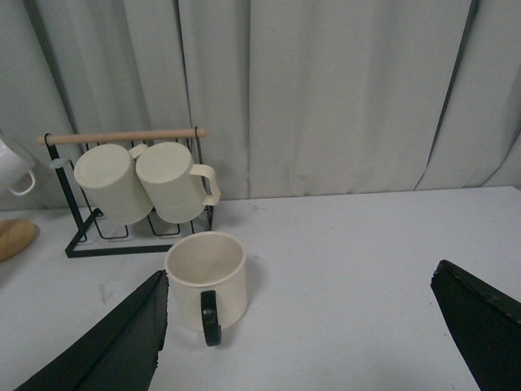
Tell me the distance between the mug rack near (62, 164) and the cup near (205, 262). Reply in plain English. -> About 244 millimetres apart.
Verify: width of the cup near (205, 262) > 200 millimetres? -> no
How long is the cup near (205, 262)? Reply in plain English. -> I'd say 119 millimetres.
the depth at the mug rack near (62, 164)? Reply in plain English. -> The depth is 451 millimetres.
